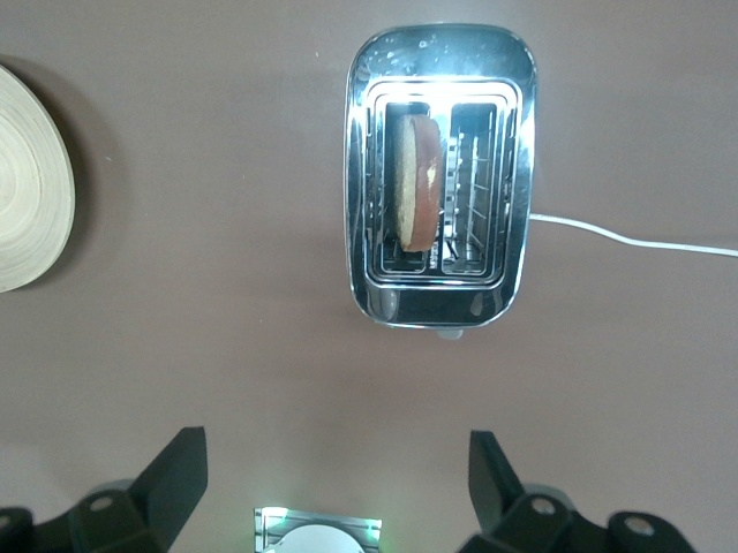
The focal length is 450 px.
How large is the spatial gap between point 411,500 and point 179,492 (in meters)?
0.612

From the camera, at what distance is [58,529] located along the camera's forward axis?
0.337 feet

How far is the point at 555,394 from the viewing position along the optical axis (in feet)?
1.978

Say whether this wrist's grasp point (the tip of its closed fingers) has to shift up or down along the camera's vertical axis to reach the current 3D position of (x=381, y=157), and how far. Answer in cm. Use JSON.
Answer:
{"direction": "up", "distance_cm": 15.9}

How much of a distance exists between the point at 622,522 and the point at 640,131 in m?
0.533

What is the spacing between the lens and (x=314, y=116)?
1.740ft

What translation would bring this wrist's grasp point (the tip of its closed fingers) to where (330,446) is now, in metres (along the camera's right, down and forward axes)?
(-0.050, 0.185, 0.485)

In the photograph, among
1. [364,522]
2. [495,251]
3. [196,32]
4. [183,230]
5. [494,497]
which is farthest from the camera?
[364,522]

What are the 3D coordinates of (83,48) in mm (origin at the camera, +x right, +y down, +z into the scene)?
(-344, -274, 528)

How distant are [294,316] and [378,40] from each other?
0.365 metres

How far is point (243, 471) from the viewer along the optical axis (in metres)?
0.671

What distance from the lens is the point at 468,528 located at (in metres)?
0.671

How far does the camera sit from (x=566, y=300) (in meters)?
0.567

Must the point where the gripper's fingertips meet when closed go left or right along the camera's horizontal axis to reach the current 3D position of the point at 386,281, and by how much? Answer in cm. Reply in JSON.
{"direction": "right", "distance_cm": 2.4}

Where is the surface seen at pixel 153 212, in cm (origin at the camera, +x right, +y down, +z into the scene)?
(-28.2, -8.5, 57.4)

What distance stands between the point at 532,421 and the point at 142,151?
2.051ft

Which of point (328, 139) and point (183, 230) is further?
point (183, 230)

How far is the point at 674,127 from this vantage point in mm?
506

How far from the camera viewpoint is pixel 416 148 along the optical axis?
31.4cm

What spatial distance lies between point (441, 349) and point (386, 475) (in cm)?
21.5

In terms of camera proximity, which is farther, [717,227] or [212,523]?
[212,523]

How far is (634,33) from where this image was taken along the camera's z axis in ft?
1.589

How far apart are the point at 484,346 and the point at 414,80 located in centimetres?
36.6

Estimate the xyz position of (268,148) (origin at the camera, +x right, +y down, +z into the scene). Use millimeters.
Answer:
(-127, -159, 543)

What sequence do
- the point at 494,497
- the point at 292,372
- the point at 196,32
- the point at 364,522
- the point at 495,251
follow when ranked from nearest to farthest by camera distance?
1. the point at 494,497
2. the point at 495,251
3. the point at 196,32
4. the point at 292,372
5. the point at 364,522

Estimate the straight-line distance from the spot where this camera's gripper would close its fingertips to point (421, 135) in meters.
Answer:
0.226

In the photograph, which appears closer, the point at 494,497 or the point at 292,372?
the point at 494,497
